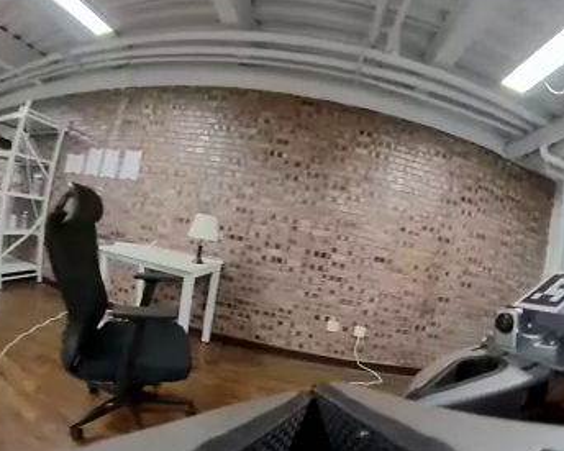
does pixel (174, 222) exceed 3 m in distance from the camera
Nope
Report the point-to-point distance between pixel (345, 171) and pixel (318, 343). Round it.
1.5 m
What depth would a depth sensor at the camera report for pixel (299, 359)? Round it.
1.9 m
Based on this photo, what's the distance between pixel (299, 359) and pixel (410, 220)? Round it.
1.6 m
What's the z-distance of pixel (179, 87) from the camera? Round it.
2.3 m
